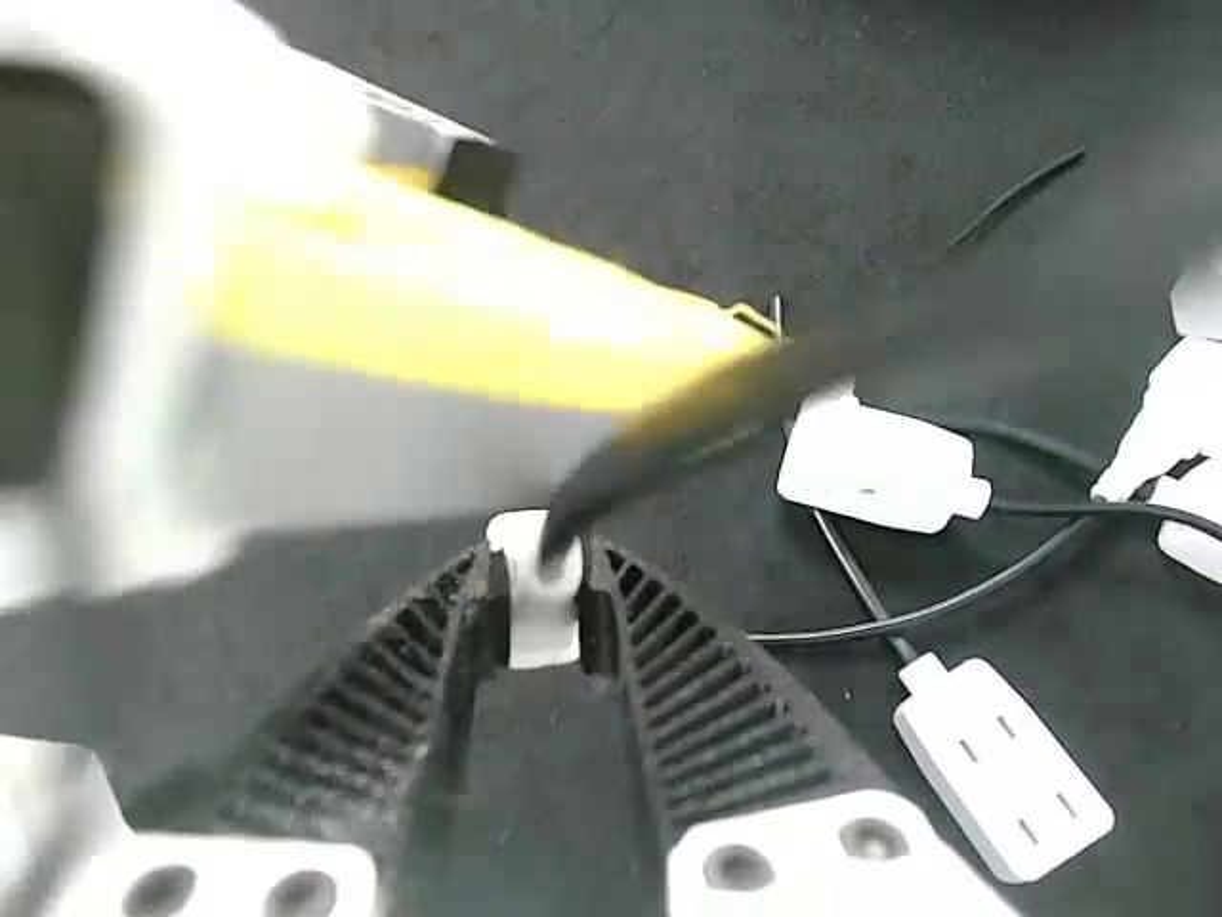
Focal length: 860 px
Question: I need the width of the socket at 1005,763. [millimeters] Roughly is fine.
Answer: 33

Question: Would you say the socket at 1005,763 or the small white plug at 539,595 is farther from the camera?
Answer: socket

